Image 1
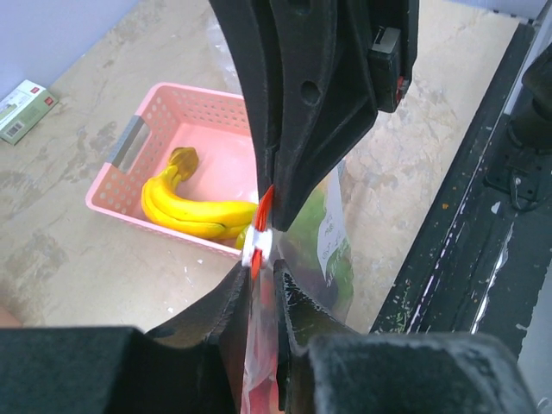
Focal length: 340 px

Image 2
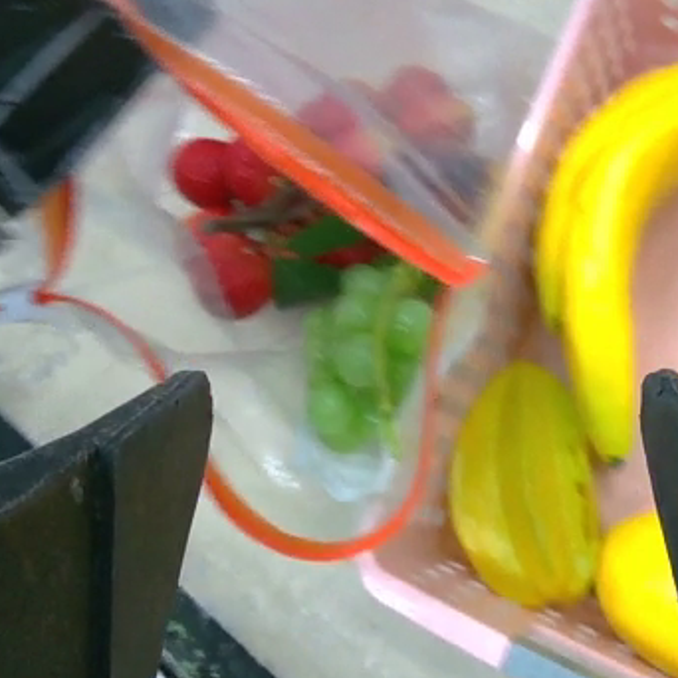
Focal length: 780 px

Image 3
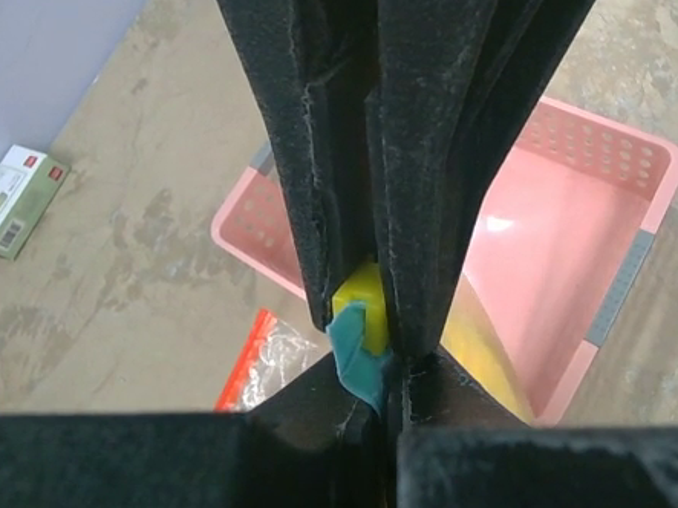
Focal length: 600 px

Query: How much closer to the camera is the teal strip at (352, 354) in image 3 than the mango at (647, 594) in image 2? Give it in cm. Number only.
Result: 18.4
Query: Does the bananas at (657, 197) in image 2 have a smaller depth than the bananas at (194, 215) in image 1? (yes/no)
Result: yes
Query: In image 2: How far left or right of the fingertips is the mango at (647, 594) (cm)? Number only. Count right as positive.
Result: +7.8
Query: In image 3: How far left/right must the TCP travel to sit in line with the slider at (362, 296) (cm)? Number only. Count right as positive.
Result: -0.2
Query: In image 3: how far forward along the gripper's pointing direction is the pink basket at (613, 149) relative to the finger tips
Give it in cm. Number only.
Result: 23.8
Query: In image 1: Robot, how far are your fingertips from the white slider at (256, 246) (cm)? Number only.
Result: 1.0
